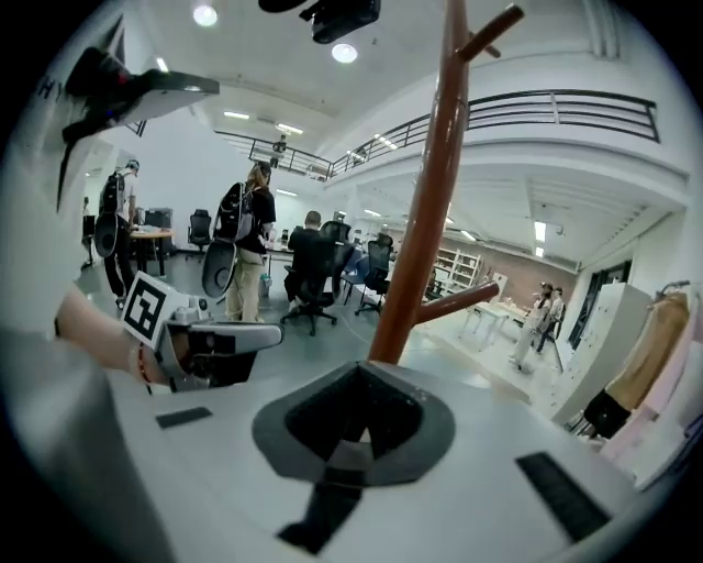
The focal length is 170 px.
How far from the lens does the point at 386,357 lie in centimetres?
15.7

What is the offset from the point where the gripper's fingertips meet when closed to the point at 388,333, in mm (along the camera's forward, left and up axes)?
(46, -39, 1)

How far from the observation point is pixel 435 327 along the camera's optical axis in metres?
3.38

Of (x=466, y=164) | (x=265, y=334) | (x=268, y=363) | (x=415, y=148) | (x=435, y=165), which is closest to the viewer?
(x=435, y=165)

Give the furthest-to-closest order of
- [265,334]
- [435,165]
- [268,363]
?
[268,363]
[265,334]
[435,165]

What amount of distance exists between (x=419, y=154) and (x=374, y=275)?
7.135ft

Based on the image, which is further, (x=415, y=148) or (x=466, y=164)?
(x=415, y=148)

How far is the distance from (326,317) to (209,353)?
2.05 meters

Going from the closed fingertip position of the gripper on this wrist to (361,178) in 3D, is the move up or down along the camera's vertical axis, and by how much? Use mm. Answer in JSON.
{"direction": "up", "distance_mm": 2522}

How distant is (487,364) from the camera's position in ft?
7.37

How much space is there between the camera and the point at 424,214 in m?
0.13

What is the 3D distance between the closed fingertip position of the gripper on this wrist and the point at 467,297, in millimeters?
120

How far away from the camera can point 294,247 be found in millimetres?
1705

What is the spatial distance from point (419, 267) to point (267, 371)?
155.1 centimetres

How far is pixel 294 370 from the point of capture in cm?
130.3

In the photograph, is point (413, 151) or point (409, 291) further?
point (413, 151)

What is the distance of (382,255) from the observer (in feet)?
7.97

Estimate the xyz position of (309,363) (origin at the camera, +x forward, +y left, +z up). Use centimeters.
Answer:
(142.0, 42.6, -78.5)

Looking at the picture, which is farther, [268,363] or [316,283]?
[316,283]

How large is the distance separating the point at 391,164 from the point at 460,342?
12.516 ft

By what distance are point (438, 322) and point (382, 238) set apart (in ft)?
8.60

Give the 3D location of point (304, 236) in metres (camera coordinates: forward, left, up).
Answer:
(1.620, 0.510, 0.429)

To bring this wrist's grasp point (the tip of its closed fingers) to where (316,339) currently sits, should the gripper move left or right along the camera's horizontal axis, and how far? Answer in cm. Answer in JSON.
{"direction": "left", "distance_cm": 42.0}

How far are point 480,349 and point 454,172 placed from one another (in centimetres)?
391.6

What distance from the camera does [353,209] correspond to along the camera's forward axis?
410.1cm

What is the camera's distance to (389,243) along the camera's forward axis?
2.49 metres

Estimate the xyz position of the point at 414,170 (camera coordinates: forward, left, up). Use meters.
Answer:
(2.426, -1.006, 1.826)
